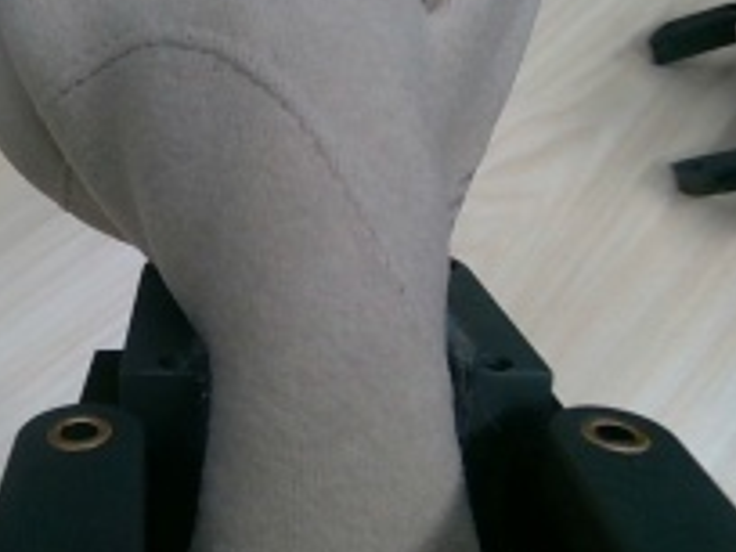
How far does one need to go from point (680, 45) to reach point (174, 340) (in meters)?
0.419

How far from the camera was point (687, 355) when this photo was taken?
14.84 inches

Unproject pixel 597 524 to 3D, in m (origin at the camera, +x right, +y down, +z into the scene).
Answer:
(0.018, 0.020, 0.067)

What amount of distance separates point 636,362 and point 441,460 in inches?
12.18

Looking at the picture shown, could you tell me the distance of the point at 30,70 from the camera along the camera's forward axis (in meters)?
0.091

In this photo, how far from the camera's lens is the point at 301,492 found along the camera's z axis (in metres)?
0.074

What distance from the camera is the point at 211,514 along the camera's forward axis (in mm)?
76

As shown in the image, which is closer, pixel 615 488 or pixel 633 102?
pixel 615 488

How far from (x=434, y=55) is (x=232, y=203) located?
3.7 cm

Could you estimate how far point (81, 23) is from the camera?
88 millimetres

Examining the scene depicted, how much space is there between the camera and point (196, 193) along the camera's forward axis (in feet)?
0.277

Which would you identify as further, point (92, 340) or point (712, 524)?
point (92, 340)

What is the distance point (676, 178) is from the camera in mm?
418

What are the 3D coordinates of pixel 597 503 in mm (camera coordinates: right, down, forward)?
(18, 19, 68)

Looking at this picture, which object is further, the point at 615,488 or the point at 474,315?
the point at 474,315

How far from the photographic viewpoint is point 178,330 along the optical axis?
0.279 ft

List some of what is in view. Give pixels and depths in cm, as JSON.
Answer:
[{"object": "glove", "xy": [279, 135], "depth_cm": 8.3}]
